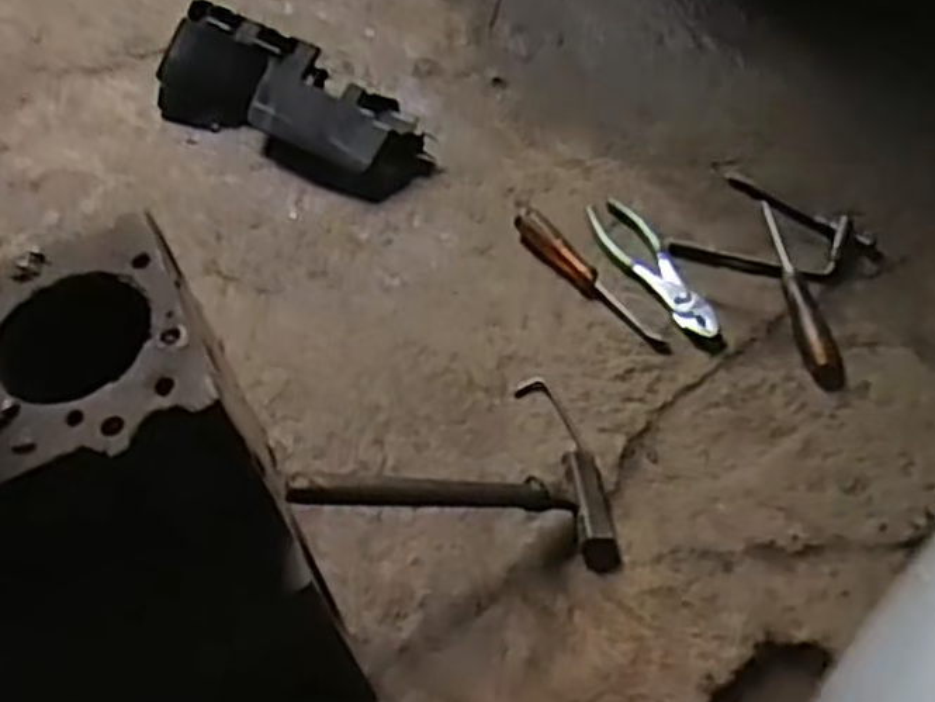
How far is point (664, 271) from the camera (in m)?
1.03
